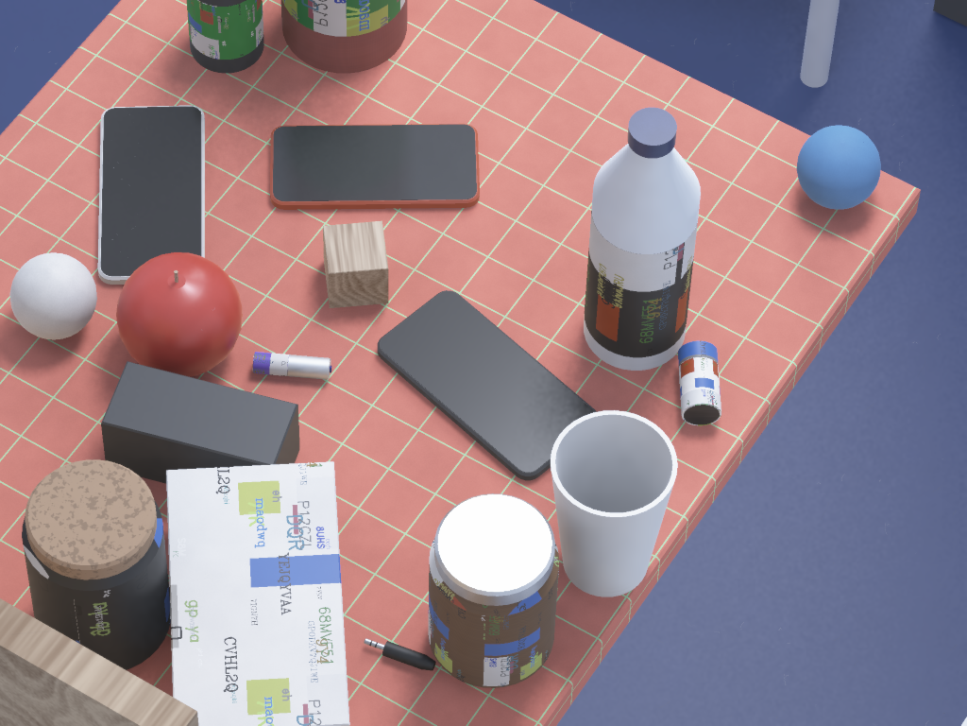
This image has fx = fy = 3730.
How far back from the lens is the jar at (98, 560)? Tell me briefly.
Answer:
It's 2.22 metres away.
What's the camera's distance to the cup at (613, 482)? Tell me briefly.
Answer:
The camera is 2.35 metres from the cup at (613, 482).
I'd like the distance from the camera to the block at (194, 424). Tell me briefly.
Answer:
2.36 metres, roughly.
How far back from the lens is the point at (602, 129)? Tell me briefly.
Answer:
Around 2.57 metres.
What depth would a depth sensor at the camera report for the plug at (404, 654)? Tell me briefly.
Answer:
Looks like 2.32 metres.
